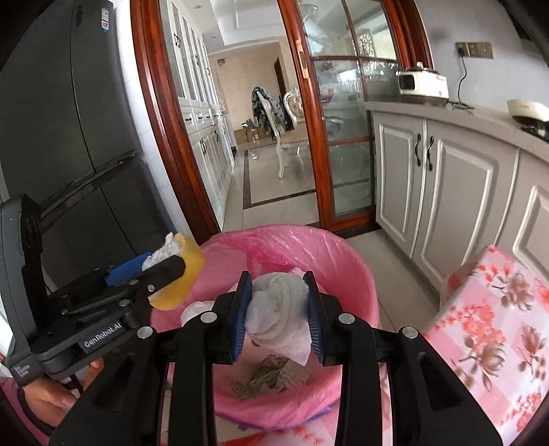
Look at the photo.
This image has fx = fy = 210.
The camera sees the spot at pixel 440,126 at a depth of 46 cm.
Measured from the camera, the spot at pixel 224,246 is 29 cm away.
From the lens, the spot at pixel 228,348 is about 6 cm away.
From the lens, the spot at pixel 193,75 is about 144 cm away.
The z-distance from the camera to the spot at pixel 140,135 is 78 cm.
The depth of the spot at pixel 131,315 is 10 cm.
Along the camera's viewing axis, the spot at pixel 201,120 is 153 cm out.
